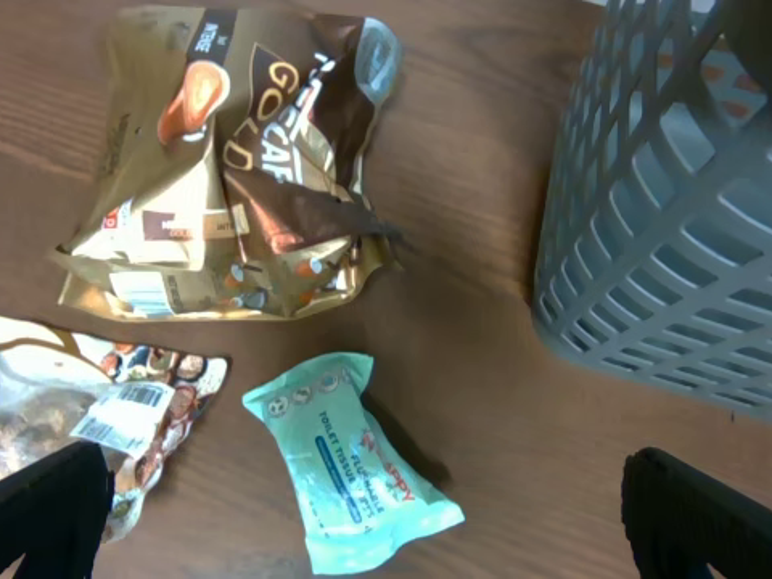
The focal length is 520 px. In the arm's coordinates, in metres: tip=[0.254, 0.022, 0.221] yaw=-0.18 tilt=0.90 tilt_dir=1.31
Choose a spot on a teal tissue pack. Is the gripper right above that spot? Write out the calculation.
Teal tissue pack: at (349, 467)
Where the gripper would land: (328, 514)
Offset right in the picture: about 0.010 m
Offset up in the picture: about 0.022 m
Picture right, in the arm's axes = (cos(yaw), sin(yaw)) = (cos(-0.18), sin(-0.18)) = (0.984, -0.179)
Picture up, in the arm's axes = (-sin(yaw), cos(yaw)) = (0.179, 0.984)
Move = offset right * picture right + offset up * picture up = 0.010 * (0.984, -0.179) + 0.022 * (0.179, 0.984) = (0.014, 0.020) m
Target = tip + move = (0.254, 0.022) + (0.014, 0.020) = (0.268, 0.042) m
Length of the move = sqrt(0.014^2 + 0.020^2) = 0.024 m
Lined up (within 0.02 m)? 0.024 >= 0.02, so no
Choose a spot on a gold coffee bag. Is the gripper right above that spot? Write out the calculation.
Gold coffee bag: at (235, 161)
Where the gripper would land: (328, 514)
Offset right in the picture: about -0.062 m
Offset up in the picture: about 0.188 m
Picture right, in the arm's axes = (cos(yaw), sin(yaw)) = (cos(-0.18), sin(-0.18)) = (0.984, -0.179)
Picture up, in the arm's axes = (-sin(yaw), cos(yaw)) = (0.179, 0.984)
Move = offset right * picture right + offset up * picture up = -0.062 * (0.984, -0.179) + 0.188 * (0.179, 0.984) = (-0.027, 0.196) m
Target = tip + move = (0.254, 0.022) + (-0.027, 0.196) = (0.227, 0.218) m
Length of the move = sqrt((-0.027)^2 + 0.196^2) = 0.198 m
Lined up (within 0.02 m)? 0.198 >= 0.02, so no
